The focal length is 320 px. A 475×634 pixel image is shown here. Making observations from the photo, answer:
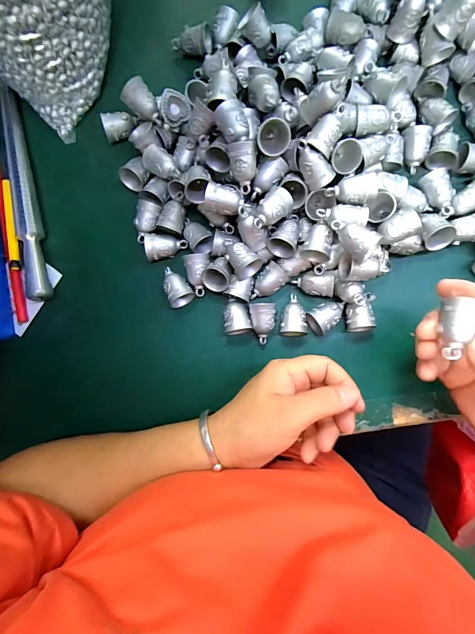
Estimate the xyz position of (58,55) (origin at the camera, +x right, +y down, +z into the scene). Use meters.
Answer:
(-0.149, -0.218, 0.269)

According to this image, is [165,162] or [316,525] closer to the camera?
[316,525]

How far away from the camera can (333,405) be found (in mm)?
220

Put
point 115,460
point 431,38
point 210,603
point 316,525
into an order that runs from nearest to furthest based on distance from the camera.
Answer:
point 210,603, point 316,525, point 115,460, point 431,38

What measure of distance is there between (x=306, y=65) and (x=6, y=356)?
0.38m

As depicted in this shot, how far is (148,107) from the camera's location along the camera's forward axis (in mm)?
276

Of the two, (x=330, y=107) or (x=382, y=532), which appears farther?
(x=330, y=107)

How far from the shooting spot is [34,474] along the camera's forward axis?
0.24 metres

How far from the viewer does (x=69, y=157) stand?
32.1cm

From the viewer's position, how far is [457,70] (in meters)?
0.29

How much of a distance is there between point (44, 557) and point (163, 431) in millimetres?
95

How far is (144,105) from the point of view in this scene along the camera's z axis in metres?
0.27

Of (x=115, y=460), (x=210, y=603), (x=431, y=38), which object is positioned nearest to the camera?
(x=210, y=603)

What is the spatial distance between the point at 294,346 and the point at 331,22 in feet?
0.93

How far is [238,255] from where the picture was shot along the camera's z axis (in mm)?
265

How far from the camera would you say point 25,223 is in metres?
0.30

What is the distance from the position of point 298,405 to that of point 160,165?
0.747 feet

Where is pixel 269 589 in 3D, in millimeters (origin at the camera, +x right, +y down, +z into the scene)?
(16, 138, 163)

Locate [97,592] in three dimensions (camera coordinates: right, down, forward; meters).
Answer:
(-0.065, 0.127, 0.149)

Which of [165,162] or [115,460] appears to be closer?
[115,460]

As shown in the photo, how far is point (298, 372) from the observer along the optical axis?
0.786ft

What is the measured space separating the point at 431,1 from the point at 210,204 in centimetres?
25.3

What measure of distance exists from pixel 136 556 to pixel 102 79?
384mm
